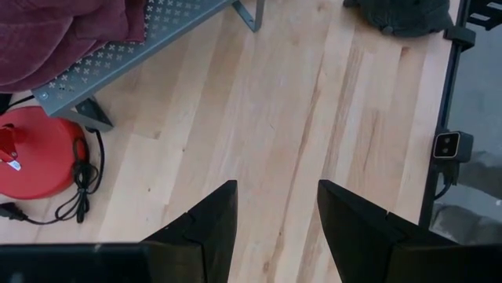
So in this frame, is the gripper off to the right or the left of the maroon cloth at (55, 31)?
Right
Answer left or right: which side of the hand is the perforated metal rack at (173, 16) on in the photo?
Left
